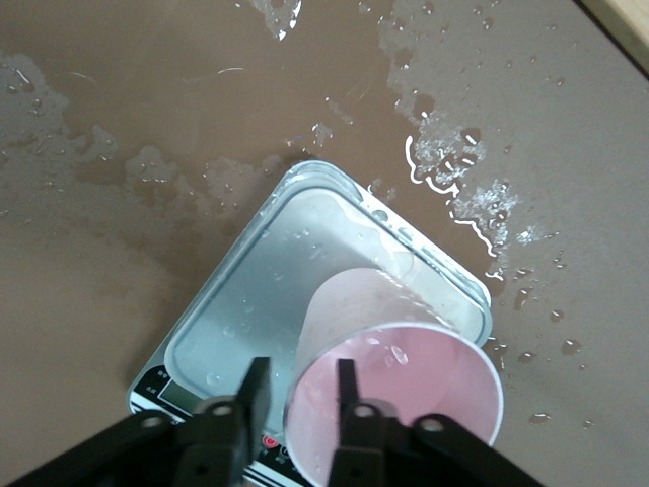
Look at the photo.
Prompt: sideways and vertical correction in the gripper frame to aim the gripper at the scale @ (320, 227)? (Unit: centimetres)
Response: 0.7 to the right; 6.9 up

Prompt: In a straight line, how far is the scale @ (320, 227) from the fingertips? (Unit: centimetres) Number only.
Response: 8.0

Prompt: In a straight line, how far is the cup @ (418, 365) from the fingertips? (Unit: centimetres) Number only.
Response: 6.1

